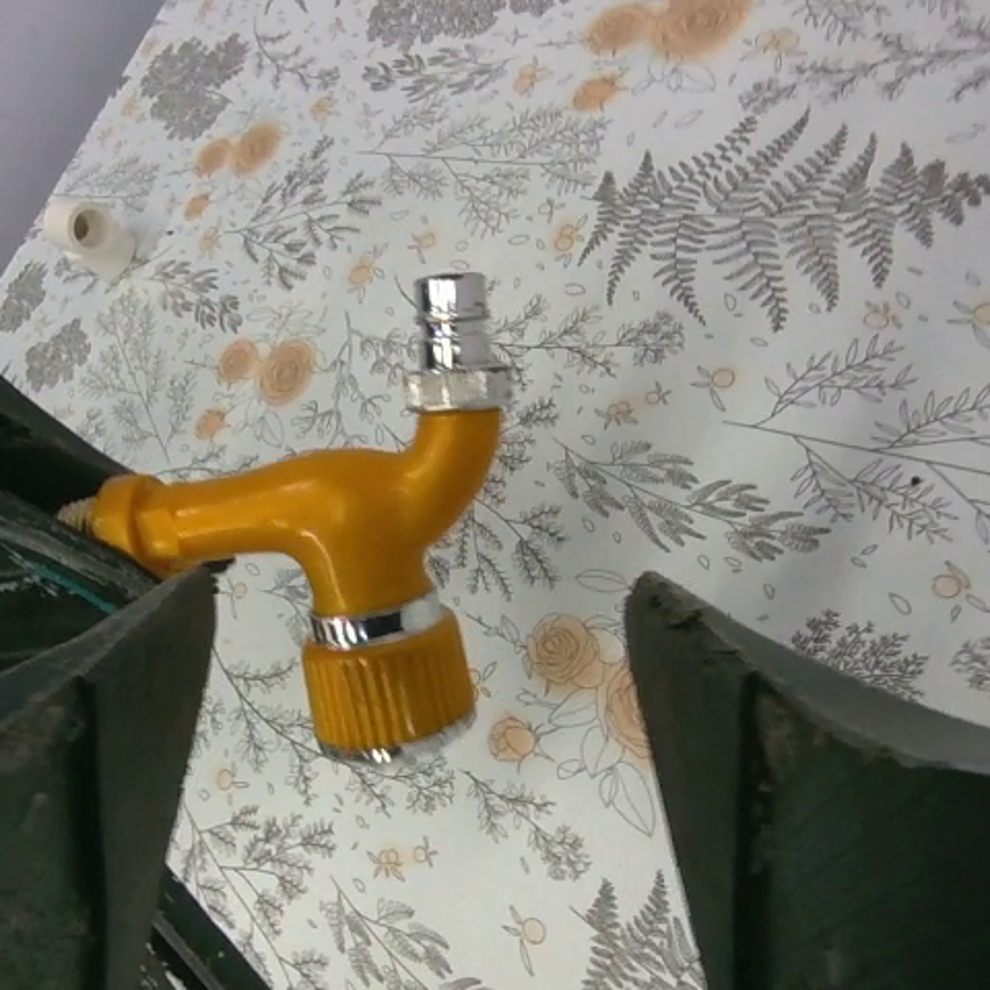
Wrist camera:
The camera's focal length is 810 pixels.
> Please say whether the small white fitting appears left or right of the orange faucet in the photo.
Left.
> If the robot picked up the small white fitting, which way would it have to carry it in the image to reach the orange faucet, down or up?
Down.
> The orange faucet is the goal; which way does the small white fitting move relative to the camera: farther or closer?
Closer.
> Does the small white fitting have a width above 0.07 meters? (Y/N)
N.
